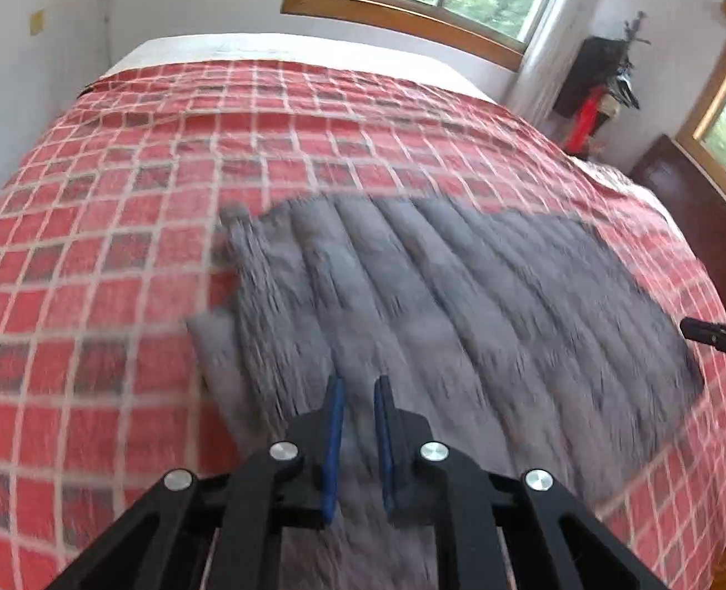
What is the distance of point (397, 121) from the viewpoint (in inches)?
18.29

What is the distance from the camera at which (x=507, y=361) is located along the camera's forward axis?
182 millimetres

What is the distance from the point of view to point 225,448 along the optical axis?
166 millimetres

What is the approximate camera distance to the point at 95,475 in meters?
0.130

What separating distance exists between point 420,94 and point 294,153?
391mm

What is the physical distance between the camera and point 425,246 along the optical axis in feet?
0.778

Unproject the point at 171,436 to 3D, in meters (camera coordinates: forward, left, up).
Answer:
(0.160, 0.109, -0.080)

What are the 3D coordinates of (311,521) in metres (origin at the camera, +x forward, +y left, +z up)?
(0.063, 0.011, -0.051)

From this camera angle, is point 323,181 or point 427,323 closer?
point 427,323

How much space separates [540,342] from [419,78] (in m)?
0.742

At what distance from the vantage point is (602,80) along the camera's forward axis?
1490mm

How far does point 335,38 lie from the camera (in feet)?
4.493

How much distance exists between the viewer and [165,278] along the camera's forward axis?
0.722 feet

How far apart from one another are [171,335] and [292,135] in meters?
0.285

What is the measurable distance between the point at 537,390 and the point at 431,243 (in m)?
0.127

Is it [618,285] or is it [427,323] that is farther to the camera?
[618,285]

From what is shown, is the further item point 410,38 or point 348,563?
point 410,38

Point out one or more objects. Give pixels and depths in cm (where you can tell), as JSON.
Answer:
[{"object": "red checked cover", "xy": [95, 250], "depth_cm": 21.8}, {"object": "dark wooden cabinet", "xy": [689, 184]}, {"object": "large grey patterned garment", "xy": [444, 306], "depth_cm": 20.2}]
